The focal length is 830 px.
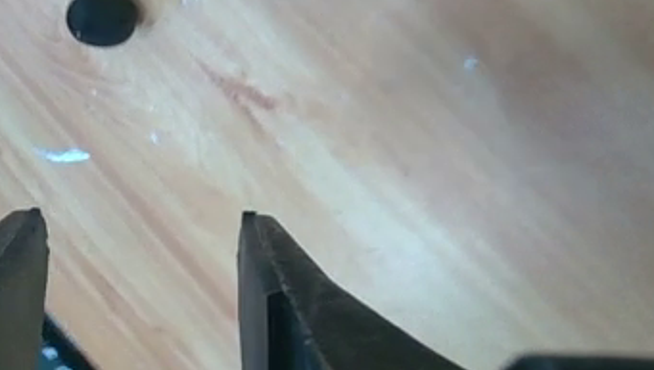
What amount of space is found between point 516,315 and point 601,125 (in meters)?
0.06

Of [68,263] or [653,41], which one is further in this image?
[68,263]

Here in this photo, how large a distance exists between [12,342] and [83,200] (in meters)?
0.18

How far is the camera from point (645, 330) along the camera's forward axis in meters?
0.17

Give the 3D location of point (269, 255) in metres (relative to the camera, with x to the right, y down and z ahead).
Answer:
(-0.008, 0.010, 0.115)

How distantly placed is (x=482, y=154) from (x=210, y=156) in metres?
0.08

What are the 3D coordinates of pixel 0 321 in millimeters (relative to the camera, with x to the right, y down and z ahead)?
(-43, 18, 104)

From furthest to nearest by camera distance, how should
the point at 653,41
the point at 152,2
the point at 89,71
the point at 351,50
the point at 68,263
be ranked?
the point at 68,263 → the point at 89,71 → the point at 152,2 → the point at 351,50 → the point at 653,41

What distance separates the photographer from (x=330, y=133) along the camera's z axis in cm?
19.3

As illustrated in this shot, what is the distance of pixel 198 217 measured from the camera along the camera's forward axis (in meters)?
0.25

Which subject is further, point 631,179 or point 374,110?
point 374,110

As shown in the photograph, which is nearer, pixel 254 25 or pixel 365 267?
pixel 254 25

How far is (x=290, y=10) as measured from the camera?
0.18 metres

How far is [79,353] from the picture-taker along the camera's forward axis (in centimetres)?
38.0

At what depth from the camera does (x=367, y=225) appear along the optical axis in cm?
20.4

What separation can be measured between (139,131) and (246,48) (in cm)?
6.0

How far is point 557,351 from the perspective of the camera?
0.648 feet

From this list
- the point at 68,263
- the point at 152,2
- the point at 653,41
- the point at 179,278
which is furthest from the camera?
the point at 68,263

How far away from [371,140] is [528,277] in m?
0.04

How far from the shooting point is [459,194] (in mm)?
182

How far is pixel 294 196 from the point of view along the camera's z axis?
214 mm

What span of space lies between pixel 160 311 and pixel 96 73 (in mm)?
98

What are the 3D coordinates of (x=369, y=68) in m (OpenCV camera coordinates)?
(0.008, -0.025, 0.176)
